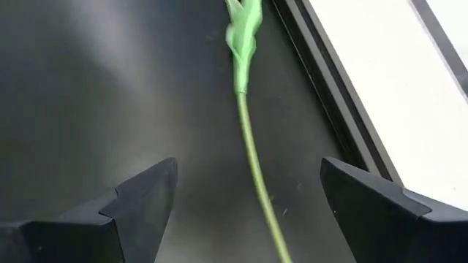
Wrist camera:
Which direction and how far sideways to align the fingertips with the green stem at (264, 198), in cm? -> 1.3 centimetres to the right
How far does the arm still need to advance before the fingertips are even with the green stem at (264, 198), in cm? -> 5.2 centimetres
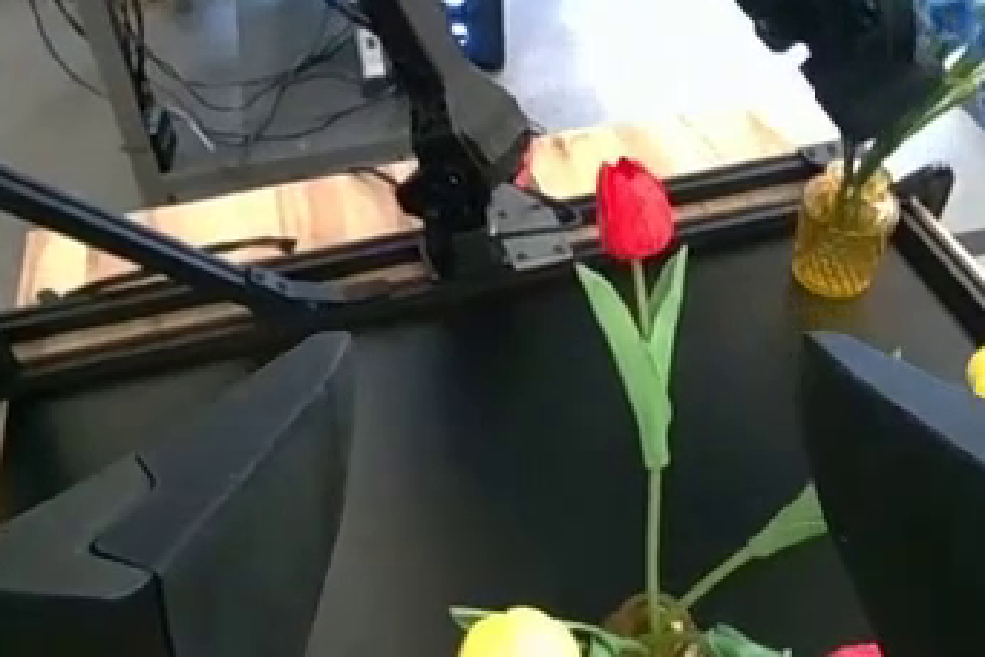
Which direction and how far sideways to align the fingertips with the red tulip at (635, 200), in cm? -> 4.4 centimetres to the right
How far does the arm still need to advance before the fingertips are even with the red tulip at (635, 200), in cm? -> 29.7 centimetres
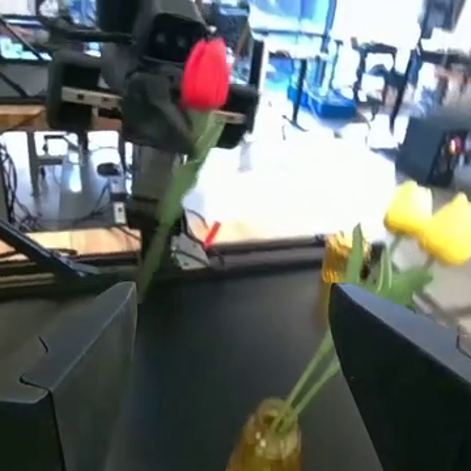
Which direction and how far sideways to align the fingertips with the red tulip at (203, 89), in cm? -> 1.1 centimetres to the left
How far does the arm still need to advance before the fingertips are even with the yellow tulip at (457, 226), in cm? -> 18.8 centimetres
